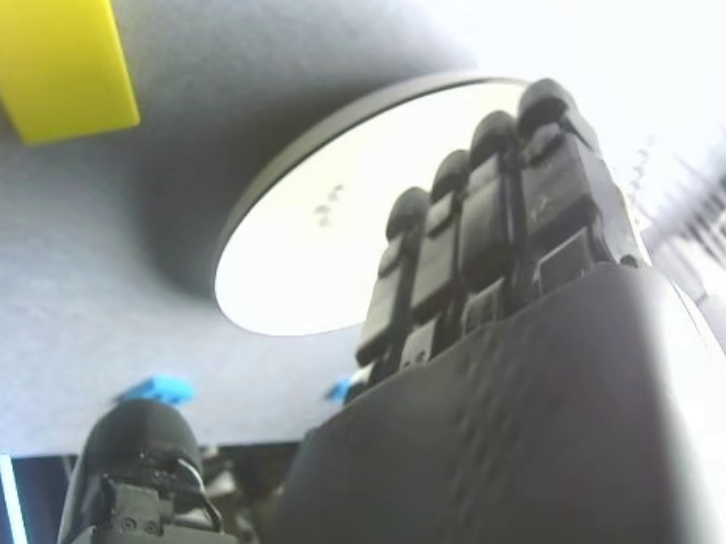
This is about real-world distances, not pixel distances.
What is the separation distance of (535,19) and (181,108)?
0.470 feet

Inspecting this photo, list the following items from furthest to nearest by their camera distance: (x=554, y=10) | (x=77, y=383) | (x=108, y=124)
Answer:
(x=77, y=383) > (x=554, y=10) > (x=108, y=124)

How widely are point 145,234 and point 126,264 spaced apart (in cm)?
2.1

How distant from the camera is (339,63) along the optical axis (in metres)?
0.185

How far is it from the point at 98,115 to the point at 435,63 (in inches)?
4.83

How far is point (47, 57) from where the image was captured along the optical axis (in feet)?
0.416

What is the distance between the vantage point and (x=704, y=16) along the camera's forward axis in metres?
0.259

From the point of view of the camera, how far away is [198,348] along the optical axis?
32.8cm

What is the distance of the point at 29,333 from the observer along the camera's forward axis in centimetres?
24.0

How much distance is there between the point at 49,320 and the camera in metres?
0.238

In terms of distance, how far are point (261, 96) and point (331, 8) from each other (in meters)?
0.038

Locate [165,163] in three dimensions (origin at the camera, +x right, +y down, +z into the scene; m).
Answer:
(-0.070, -0.038, 0.191)

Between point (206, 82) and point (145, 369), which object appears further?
point (145, 369)

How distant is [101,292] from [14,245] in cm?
4.9

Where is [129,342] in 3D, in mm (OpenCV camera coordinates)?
(-122, 37, 284)

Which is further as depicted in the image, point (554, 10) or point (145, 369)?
point (145, 369)

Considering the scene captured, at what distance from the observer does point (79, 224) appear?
198mm

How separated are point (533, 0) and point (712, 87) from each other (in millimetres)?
219

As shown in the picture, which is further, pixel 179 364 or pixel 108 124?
pixel 179 364

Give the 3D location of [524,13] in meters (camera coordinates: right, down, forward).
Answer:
(0.065, -0.104, 0.202)

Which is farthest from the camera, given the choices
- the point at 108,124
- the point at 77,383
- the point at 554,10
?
the point at 77,383

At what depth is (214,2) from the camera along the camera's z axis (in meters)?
0.148

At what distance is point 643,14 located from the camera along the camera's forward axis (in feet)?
0.777
